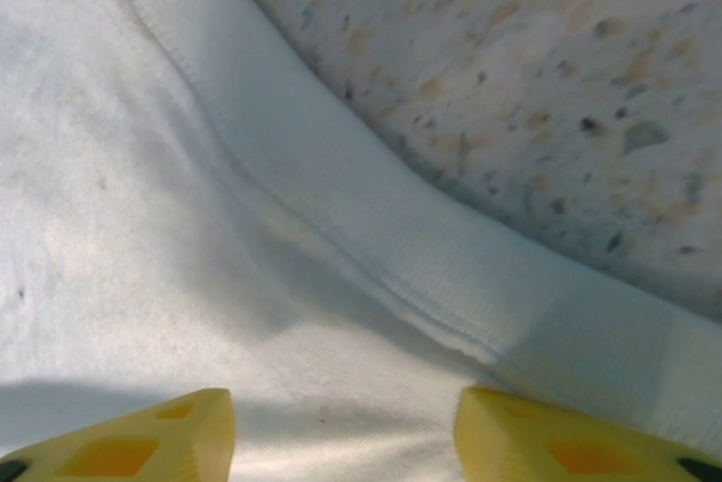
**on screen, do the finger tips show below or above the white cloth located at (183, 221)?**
below

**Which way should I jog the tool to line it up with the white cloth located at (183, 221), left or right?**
left

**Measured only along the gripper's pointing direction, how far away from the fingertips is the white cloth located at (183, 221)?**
29 millimetres

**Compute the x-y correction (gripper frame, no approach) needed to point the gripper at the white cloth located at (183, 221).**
37 millimetres to the left / 28 millimetres up

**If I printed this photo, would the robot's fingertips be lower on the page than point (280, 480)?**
no

